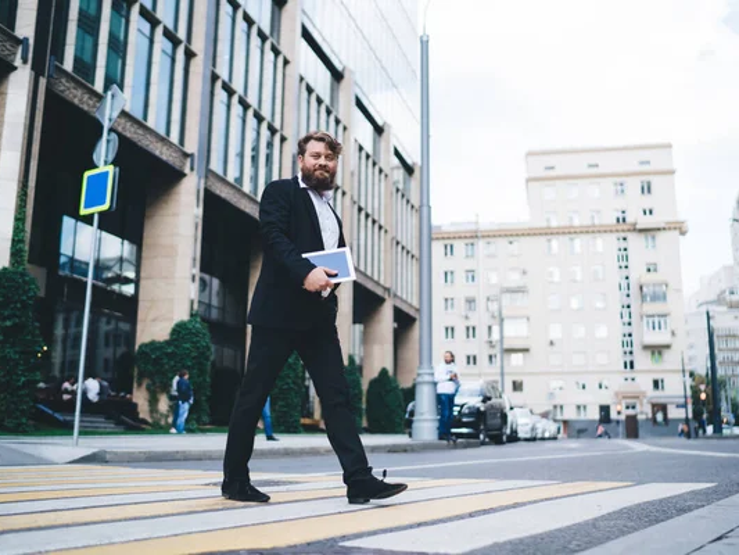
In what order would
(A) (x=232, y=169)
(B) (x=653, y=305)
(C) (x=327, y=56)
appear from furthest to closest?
(B) (x=653, y=305) → (C) (x=327, y=56) → (A) (x=232, y=169)

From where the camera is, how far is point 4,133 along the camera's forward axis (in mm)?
15401

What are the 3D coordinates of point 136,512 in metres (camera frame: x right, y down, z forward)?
(-0.97, 0.98, 3.18)

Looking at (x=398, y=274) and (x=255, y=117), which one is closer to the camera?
(x=255, y=117)

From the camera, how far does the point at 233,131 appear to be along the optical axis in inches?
983

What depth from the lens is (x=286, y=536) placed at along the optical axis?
8.58ft

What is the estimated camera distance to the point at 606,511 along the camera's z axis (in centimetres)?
358

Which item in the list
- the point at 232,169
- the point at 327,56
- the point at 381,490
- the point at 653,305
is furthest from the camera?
the point at 653,305

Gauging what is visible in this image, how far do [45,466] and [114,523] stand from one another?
4296 mm

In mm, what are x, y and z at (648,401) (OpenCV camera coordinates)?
(25636, 11412, 69700)

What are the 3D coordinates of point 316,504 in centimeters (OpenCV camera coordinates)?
(-25, 109, 368)

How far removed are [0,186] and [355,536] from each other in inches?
581

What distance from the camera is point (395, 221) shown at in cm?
4302

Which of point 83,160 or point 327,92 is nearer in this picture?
point 83,160

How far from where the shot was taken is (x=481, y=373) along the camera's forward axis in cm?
7469

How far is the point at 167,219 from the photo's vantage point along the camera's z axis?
2209 cm

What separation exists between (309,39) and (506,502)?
3066 cm

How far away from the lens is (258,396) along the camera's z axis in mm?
3808

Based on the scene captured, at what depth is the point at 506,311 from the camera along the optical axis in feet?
246

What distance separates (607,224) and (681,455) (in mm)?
67630

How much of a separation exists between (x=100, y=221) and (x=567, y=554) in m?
25.5

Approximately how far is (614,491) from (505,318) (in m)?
71.3

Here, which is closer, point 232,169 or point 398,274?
point 232,169
